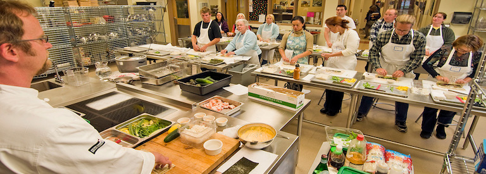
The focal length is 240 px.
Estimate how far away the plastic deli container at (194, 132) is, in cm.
137.4
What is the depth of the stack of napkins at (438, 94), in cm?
226.4
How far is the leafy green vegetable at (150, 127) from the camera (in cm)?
156.2
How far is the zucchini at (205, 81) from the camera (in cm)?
227.1
